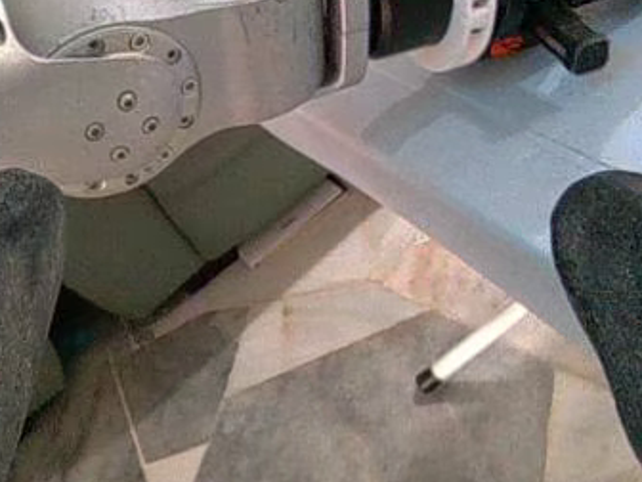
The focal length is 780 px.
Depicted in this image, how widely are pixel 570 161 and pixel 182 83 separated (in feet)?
0.353

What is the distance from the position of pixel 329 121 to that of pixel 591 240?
0.604ft

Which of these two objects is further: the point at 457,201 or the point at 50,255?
the point at 457,201

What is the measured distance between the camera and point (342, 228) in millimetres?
1183

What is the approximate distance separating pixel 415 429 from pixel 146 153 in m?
0.814

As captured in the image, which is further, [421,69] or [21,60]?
[421,69]

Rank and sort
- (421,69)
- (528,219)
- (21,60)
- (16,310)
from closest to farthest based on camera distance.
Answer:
(16,310), (21,60), (528,219), (421,69)

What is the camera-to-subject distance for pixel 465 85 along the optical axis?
25.3cm

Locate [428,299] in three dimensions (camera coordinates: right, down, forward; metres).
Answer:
(0.139, 0.074, 1.053)

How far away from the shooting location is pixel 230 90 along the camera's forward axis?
0.675 feet

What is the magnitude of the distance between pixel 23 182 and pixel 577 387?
0.914m

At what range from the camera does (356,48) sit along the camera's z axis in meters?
0.216

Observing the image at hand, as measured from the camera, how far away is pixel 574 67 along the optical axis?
8.77 inches

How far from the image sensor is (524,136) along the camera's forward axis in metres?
0.229

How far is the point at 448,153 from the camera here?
9.37 inches

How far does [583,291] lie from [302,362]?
0.988 m

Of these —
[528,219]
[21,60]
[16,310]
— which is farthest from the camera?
[528,219]

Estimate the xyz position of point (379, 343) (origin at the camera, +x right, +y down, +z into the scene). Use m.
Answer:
(0.073, 0.131, 1.044)

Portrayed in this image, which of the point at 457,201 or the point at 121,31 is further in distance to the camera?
the point at 457,201

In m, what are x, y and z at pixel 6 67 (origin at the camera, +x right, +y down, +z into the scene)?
(-0.072, -0.039, 0.169)

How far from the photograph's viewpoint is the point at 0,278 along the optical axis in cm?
7.6

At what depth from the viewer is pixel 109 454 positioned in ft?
3.625

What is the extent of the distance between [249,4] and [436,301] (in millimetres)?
883
